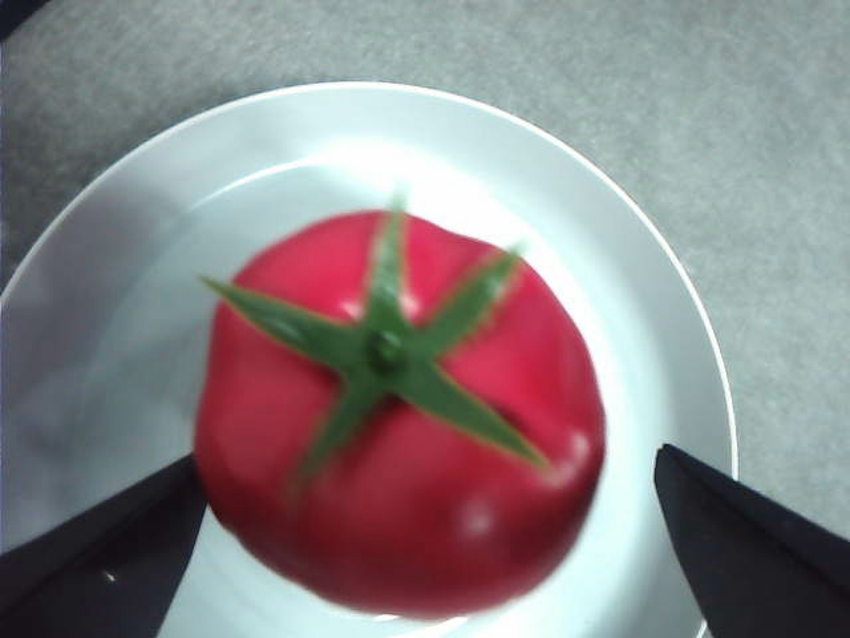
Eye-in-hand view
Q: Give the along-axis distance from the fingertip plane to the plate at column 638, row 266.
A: 2.6 inches
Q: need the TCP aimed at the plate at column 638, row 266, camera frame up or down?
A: up
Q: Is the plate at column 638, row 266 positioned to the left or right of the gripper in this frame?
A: right
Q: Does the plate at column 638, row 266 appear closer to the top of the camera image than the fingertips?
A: yes
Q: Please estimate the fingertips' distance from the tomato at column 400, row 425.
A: 1.1 inches
